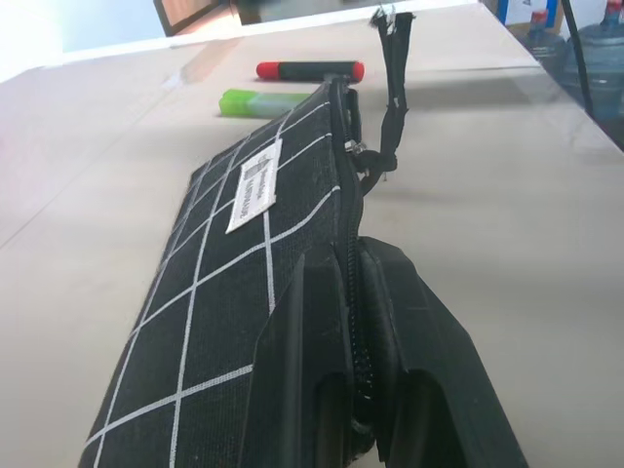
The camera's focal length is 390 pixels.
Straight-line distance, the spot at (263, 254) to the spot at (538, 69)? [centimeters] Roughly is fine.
37 cm
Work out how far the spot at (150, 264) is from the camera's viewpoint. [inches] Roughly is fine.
10 in
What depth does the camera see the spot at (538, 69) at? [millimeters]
364 mm
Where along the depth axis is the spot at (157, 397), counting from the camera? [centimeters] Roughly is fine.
14 cm
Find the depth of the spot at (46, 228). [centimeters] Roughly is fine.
31 cm
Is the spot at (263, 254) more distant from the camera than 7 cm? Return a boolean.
true
